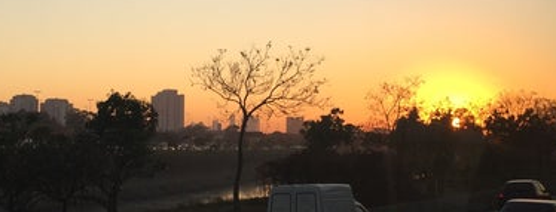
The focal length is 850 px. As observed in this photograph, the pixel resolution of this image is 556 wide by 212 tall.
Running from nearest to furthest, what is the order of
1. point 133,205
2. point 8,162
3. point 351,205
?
1. point 351,205
2. point 8,162
3. point 133,205

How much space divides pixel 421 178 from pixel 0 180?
3102 centimetres

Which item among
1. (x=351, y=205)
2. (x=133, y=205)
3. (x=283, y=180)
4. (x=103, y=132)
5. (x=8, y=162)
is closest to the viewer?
(x=351, y=205)

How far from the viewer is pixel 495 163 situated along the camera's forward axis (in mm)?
67238

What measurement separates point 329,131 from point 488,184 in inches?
671

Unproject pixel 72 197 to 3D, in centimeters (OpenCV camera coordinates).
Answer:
(-812, 363, 3333)

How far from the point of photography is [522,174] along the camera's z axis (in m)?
72.5

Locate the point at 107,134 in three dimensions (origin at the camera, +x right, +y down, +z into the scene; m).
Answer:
(-7.16, 1.19, 35.63)

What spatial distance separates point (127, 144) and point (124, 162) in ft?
2.49

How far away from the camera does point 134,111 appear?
4504 cm

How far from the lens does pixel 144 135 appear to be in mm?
36852

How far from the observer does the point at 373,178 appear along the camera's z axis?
48439mm

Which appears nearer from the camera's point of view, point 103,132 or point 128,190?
point 103,132

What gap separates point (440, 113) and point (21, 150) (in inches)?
1367

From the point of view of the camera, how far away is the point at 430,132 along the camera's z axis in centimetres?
5376

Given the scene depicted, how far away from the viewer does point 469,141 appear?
6031 cm

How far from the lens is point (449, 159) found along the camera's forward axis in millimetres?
56223

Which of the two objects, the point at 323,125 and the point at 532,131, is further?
the point at 532,131

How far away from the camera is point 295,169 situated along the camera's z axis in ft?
156

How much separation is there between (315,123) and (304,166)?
717 cm

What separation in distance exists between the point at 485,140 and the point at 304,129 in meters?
17.6

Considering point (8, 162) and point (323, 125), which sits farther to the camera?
point (323, 125)

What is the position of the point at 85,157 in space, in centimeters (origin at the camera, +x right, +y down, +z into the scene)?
(-747, 202, 3285)
